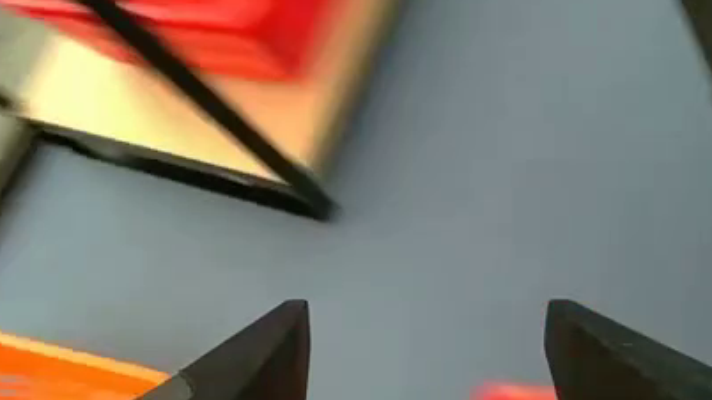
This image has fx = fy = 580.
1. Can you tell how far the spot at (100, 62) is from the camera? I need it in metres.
About 0.343 m from the camera.
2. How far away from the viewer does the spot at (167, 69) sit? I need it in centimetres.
Its depth is about 18.4 cm.
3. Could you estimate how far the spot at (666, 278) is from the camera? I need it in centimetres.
Somewhere near 22.9 cm.
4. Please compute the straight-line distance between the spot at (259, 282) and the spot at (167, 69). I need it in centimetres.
~14.1 cm
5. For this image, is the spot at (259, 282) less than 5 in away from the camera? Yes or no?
no
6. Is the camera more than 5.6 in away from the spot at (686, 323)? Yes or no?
yes
